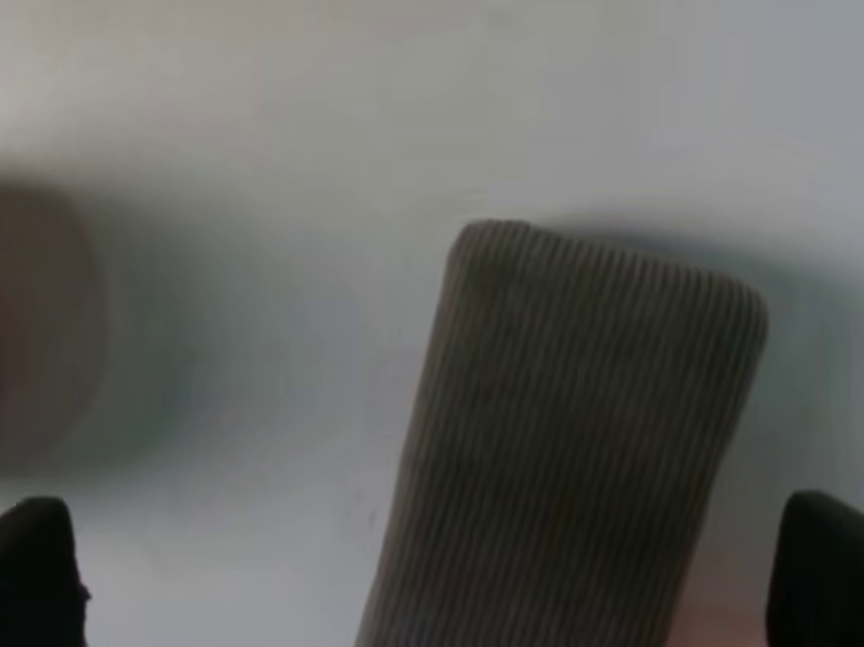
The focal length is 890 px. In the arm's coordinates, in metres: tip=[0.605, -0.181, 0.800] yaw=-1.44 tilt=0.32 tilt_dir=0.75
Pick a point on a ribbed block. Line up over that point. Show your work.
Ribbed block: pixel (585, 427)
Spot straight below the gripper: (462, 383)
Error right in the image ≈ 0.024 m
Error up in the image ≈ 0.002 m
Image right, in the arm's axes = (cos(yaw), sin(yaw)) = (cos(-1.44), sin(-1.44)) = (0.130, -0.991)
Image up, in the arm's axes = (-sin(yaw), cos(yaw)) = (0.991, 0.130)
Move = error right * image right + error up * image up = 0.024 * (0.130, -0.991) + 0.002 * (0.991, 0.130) = (0.005, -0.024) m
Target = tip + move = (0.605, -0.181) + (0.005, -0.024) = (0.610, -0.205) m
Length of the move = sqrt(0.005^2 + (-0.024)^2) = 0.025 m
Lined up before moving (within 0.02 m)? 0.025 >= 0.02, so no
